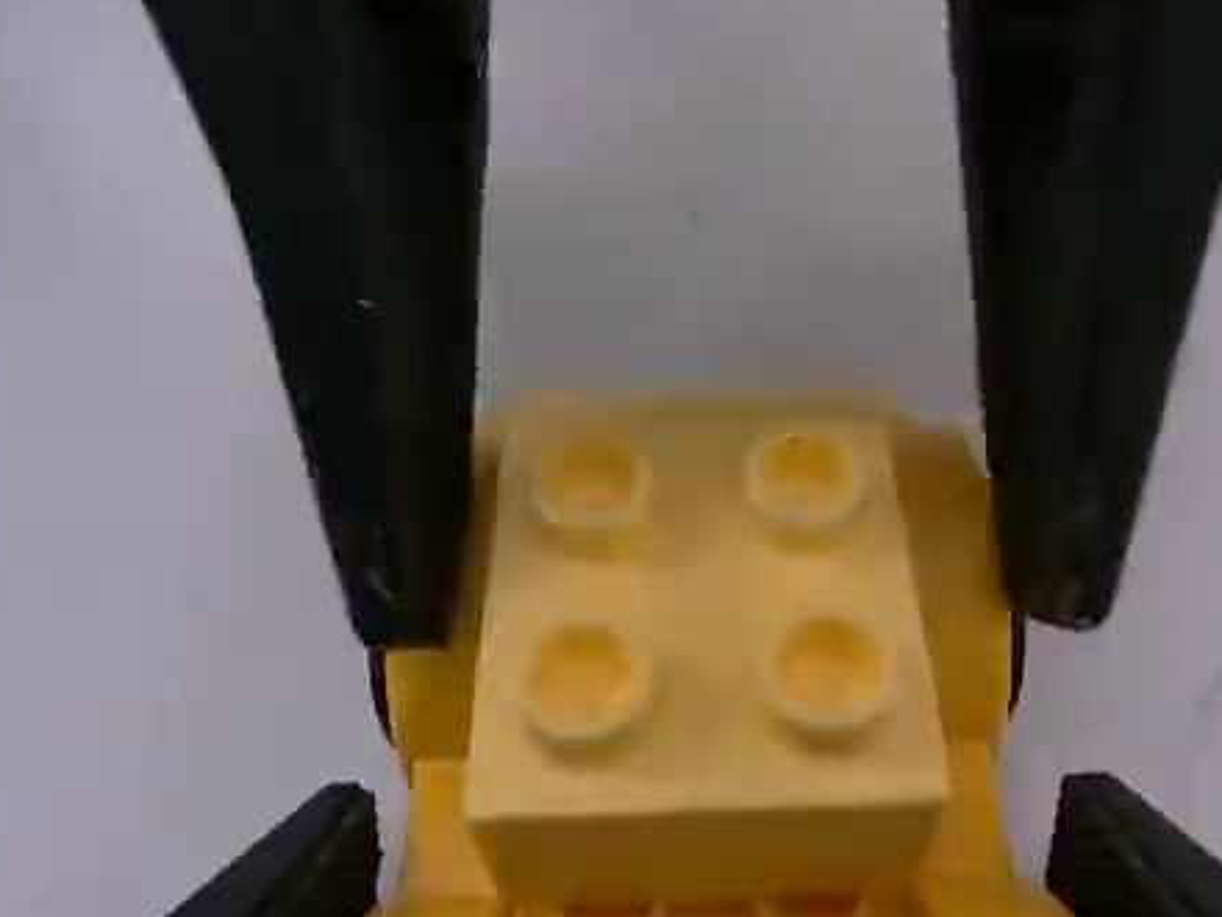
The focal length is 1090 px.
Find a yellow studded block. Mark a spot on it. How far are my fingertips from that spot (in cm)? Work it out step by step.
Where the fingertips would meet: pixel (730, 845), depth ≈ 9.5 cm
Yellow studded block: pixel (709, 726), depth ≈ 7.6 cm
Forward = object depth - fingertip depth = 7.6 - 9.5 = -1.9 cm
Right of the fingertips ≈ -0.2 cm
Down from the fingertips ≈ -1.5 cm
Distance = √(forward² + right² + down²) = √((-1.9)² + (-0.2)² + (-1.5)²) = 2.4 cm
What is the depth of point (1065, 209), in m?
0.078
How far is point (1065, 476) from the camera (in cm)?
8.3
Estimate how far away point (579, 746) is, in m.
0.074
